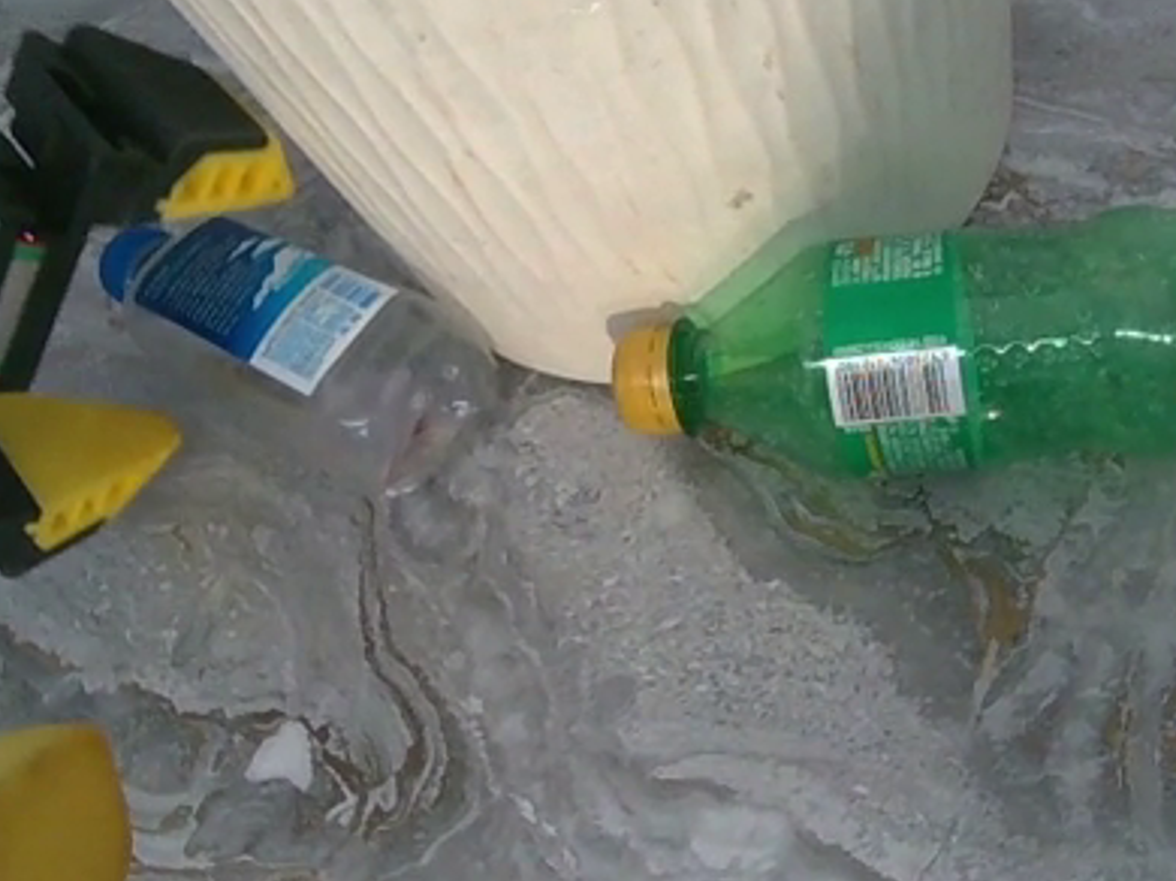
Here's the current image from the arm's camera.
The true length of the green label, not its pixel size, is 5.8 cm.
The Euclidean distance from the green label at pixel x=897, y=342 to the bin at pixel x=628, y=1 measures 9.9 cm.
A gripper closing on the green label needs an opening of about 3.6 cm.
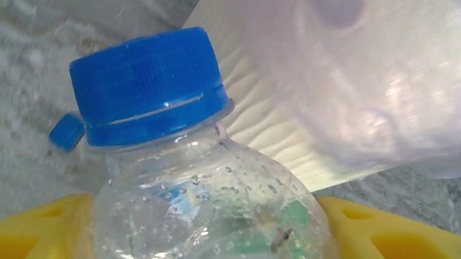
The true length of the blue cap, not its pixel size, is 3.1 cm.
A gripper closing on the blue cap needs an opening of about 2.0 cm.
